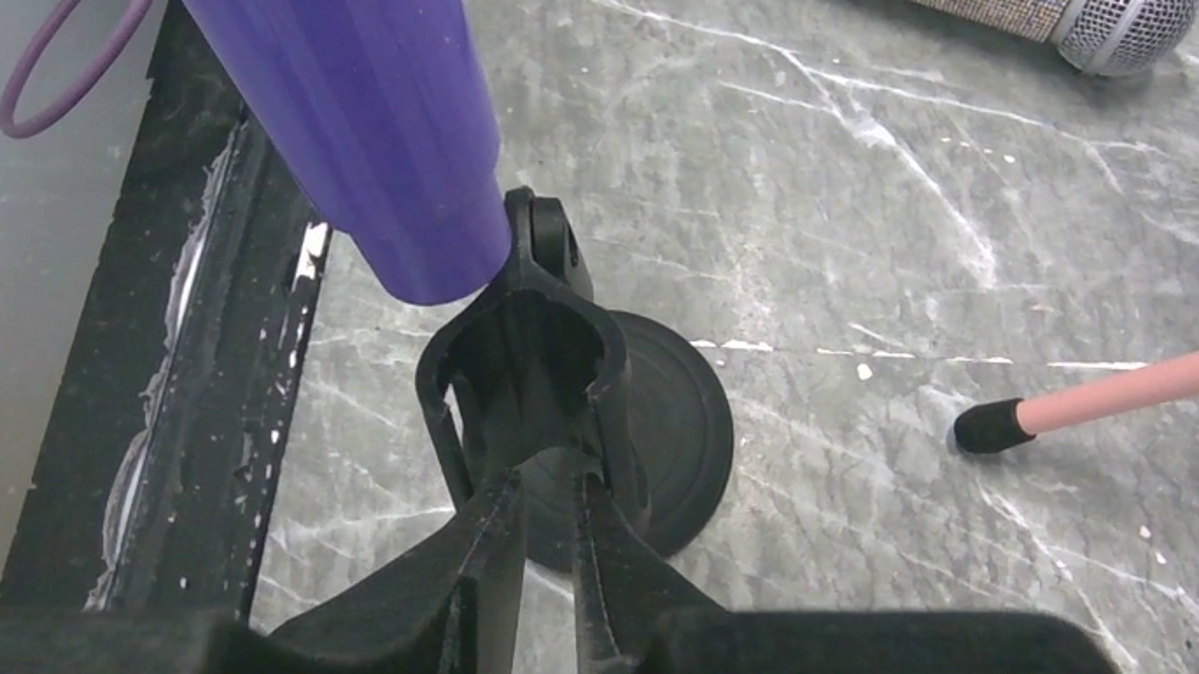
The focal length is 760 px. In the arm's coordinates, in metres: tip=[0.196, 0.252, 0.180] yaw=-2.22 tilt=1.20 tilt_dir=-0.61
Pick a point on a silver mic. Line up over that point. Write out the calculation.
Silver mic: at (1117, 21)
Where the gripper would land: (606, 578)
Offset right in the picture ≈ 0.225 m
Offset up in the picture ≈ 0.225 m
Picture right, in the arm's axes = (cos(yaw), sin(yaw)) = (cos(-2.22), sin(-2.22)) = (-0.605, -0.797)
Picture up, in the arm's axes = (-sin(yaw), cos(yaw)) = (0.797, -0.605)
Move = offset right · picture right + offset up · picture up = 0.225 · (-0.605, -0.797) + 0.225 · (0.797, -0.605) = (0.043, -0.315) m
Target = tip + move = (0.196, 0.252) + (0.043, -0.315) = (0.239, -0.063) m
Length of the move = √(0.043² + (-0.315)²) = 0.318 m
Lined up before the move (within 0.02 m)? 0.318 ≥ 0.02, so no
